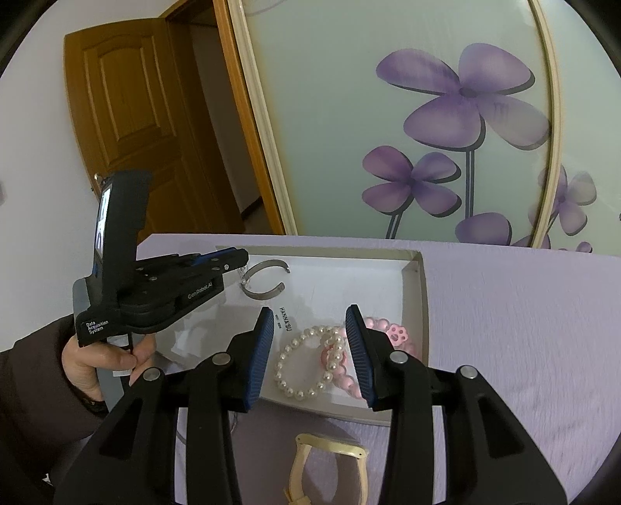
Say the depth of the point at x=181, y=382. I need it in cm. about 7 cm
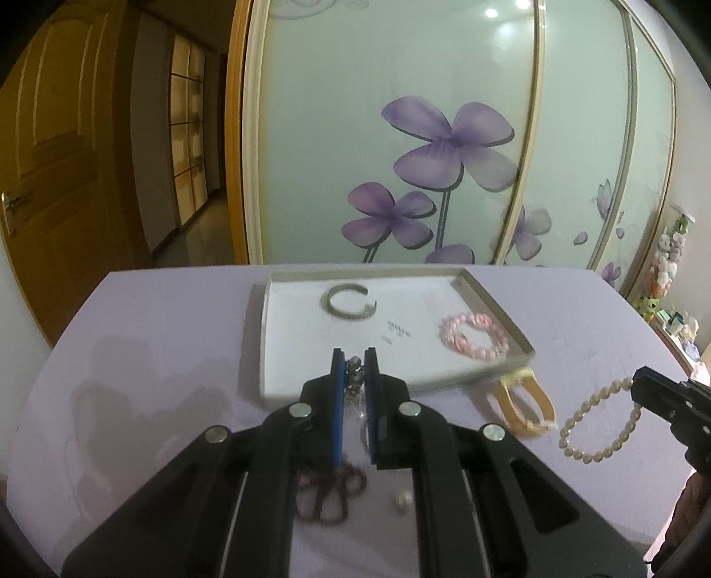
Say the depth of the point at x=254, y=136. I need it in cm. about 56 cm
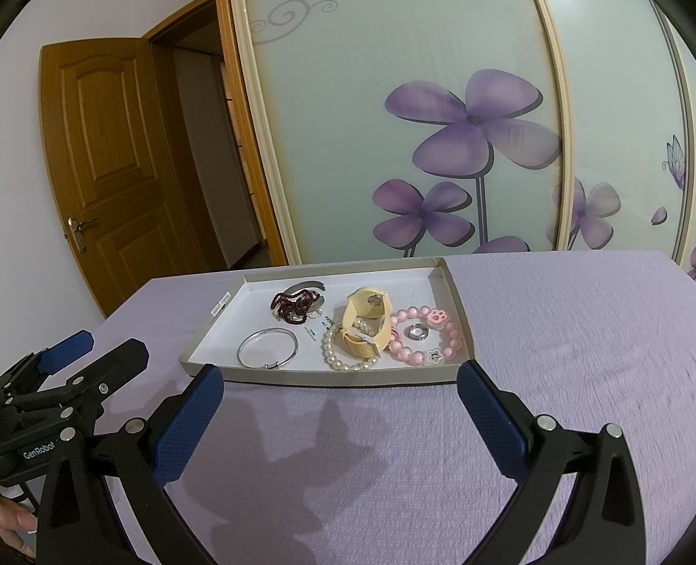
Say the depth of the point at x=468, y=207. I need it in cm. about 69 cm
